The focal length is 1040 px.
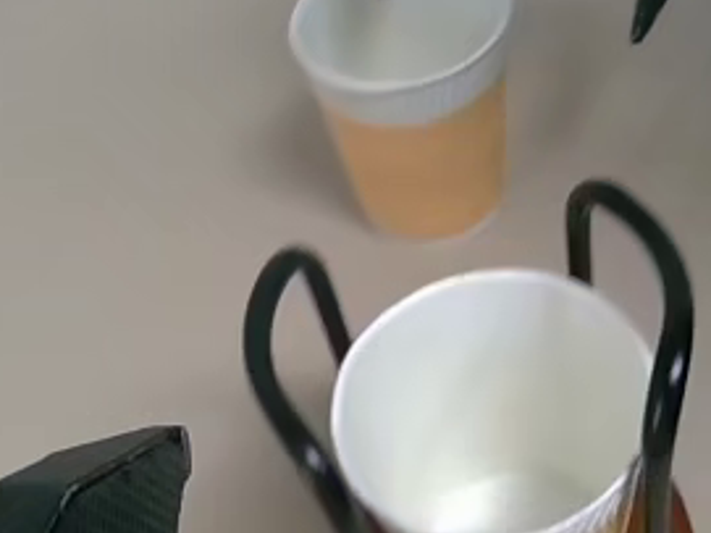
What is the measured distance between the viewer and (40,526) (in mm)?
73

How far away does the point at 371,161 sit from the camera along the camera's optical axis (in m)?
0.349

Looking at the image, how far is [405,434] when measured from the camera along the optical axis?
0.265 metres

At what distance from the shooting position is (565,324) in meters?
0.248

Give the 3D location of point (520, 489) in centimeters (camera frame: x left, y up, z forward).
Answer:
(-5.0, -6.8, 30.9)

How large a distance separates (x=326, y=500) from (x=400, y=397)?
59 millimetres

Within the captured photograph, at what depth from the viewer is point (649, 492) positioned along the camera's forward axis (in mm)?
215

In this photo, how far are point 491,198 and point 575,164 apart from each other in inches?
1.56

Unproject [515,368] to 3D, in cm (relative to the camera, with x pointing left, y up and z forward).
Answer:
(-4.2, -2.7, 26.6)

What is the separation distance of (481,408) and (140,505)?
196 millimetres

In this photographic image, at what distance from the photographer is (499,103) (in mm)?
347

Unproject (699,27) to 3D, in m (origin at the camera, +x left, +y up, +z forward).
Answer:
(-0.141, 0.098, 0.427)

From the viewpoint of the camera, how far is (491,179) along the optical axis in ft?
1.212

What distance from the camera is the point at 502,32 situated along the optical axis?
12.77 inches

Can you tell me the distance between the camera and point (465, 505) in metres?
0.304
